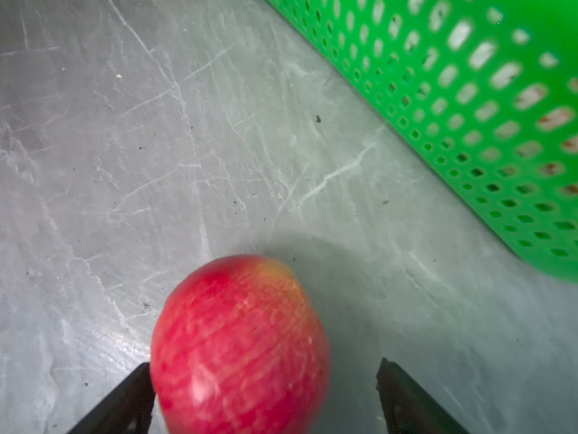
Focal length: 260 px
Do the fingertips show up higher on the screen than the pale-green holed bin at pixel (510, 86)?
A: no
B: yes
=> A
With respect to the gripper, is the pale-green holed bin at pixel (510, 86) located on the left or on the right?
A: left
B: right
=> B
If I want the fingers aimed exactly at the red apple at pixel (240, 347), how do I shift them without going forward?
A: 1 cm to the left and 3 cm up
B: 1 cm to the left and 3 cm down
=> A
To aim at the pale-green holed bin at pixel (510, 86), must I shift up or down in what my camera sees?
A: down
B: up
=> B
